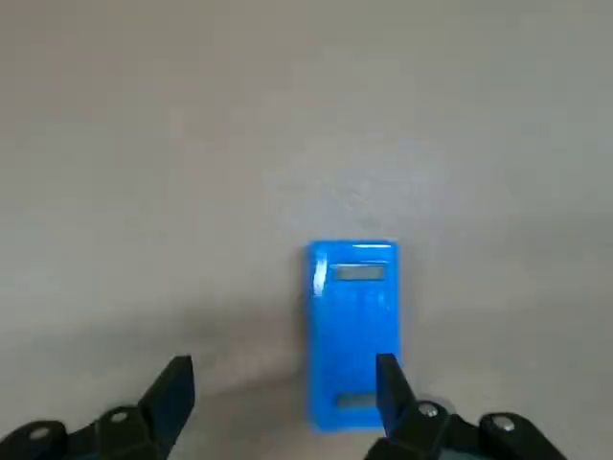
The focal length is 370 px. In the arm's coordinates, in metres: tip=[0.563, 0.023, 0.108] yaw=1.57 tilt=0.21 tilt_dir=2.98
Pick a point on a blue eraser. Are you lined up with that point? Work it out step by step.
Blue eraser: at (351, 280)
Going straight down, the gripper lands at: (291, 324)
Offset right in the image ~ 0.038 m
Offset up in the image ~ 0.031 m
Image right, in the arm's axes = (cos(yaw), sin(yaw)) = (cos(1.57), sin(1.57)) = (0.001, 1.000)
Image up, in the arm's axes = (-sin(yaw), cos(yaw)) = (-1.000, 0.001)
Move = offset right * image right + offset up * image up = 0.038 * (0.001, 1.000) + 0.031 * (-1.000, 0.001) = (-0.031, 0.038) m
New position = tip + move = (0.563, 0.023) + (-0.031, 0.038) = (0.532, 0.061) m
Distance to move = sqrt((-0.031)**2 + 0.038**2) = 0.049 m
Lined up (within 0.02 m)? 0.049 >= 0.02, so no
